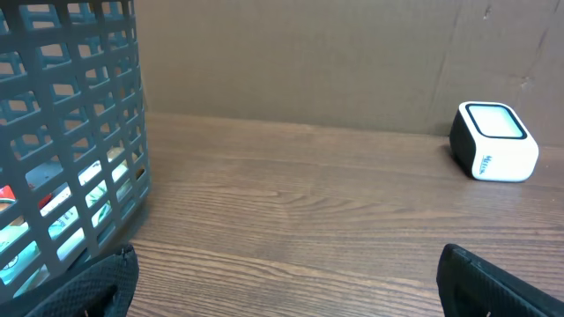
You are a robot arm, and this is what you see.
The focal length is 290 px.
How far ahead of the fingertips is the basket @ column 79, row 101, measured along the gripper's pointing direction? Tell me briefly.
Around 5.3 inches to go.
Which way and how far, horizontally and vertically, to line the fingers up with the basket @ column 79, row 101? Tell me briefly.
Roughly 5.9 inches to the left and 0.7 inches up.
